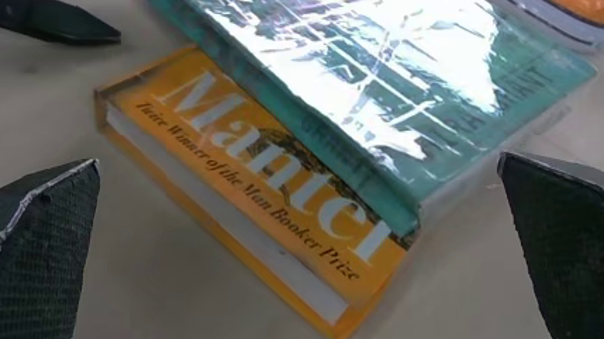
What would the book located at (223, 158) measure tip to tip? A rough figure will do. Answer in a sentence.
A ruler laid along the book located at (223, 158) would read about 15 cm.
